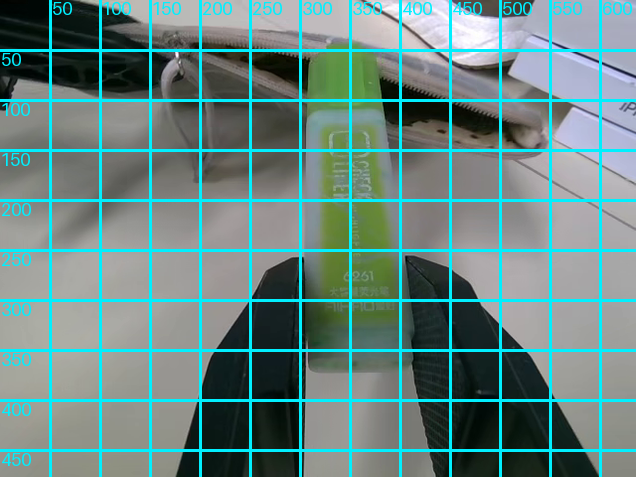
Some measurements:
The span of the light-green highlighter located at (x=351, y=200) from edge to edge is 0.02m.
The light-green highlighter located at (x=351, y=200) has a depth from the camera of 0.10m.
